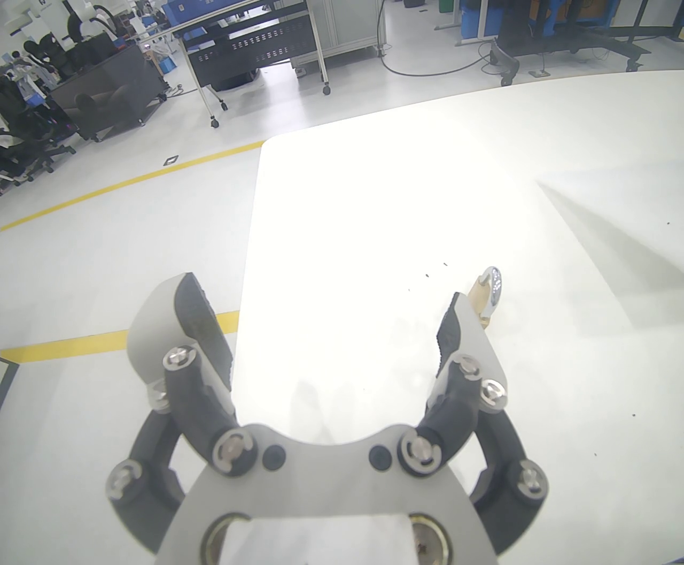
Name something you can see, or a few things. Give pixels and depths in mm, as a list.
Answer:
- lock (488, 297): 187 mm

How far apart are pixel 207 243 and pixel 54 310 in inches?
39.96

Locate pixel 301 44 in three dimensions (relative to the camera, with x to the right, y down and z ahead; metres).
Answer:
(-0.269, -2.028, 2.083)

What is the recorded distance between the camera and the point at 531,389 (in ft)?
0.613

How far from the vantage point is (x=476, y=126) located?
0.376 meters

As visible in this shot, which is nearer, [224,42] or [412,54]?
[224,42]

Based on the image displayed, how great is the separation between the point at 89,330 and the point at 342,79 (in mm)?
2750

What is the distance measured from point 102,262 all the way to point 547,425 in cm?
210.6

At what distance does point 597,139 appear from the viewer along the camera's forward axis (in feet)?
1.034

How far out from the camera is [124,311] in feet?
4.173

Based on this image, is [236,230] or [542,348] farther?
[236,230]

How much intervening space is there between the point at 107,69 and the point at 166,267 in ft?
9.116

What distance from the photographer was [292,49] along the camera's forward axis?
6.897 ft

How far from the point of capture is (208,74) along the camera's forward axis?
211.3 centimetres

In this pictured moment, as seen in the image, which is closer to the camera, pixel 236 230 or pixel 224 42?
pixel 236 230

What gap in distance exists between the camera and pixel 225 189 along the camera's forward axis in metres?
1.655

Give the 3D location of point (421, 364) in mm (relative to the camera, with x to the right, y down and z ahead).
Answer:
(75, 68, 213)

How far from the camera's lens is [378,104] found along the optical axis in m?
1.904
